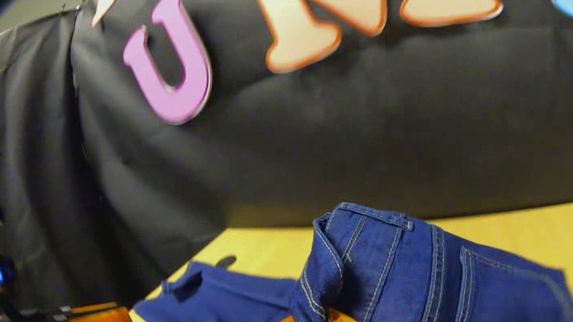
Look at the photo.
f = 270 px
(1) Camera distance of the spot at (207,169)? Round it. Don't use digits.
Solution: Fifty-nine centimetres.
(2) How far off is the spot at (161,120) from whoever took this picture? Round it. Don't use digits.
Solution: Fifty-eight centimetres.
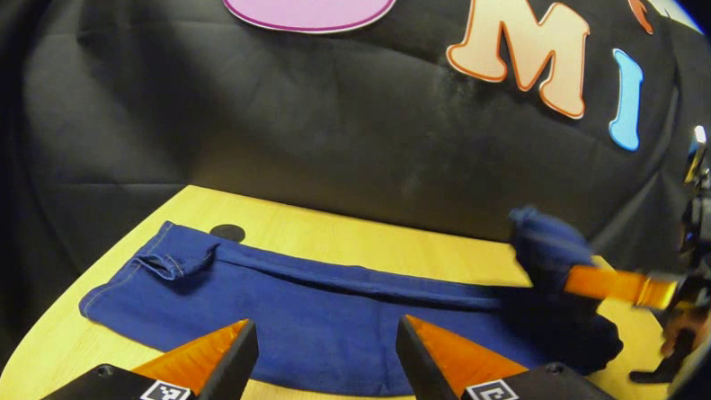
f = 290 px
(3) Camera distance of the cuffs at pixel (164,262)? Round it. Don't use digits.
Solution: Twenty-four centimetres.
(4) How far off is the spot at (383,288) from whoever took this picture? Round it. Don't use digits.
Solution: Thirty-three centimetres.
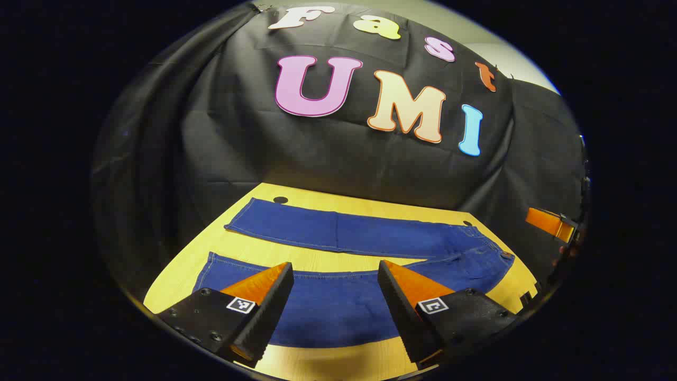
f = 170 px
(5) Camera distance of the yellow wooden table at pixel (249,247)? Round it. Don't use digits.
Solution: Thirty-one centimetres.
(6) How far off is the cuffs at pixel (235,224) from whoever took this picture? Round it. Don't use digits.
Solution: Thirty-six centimetres.
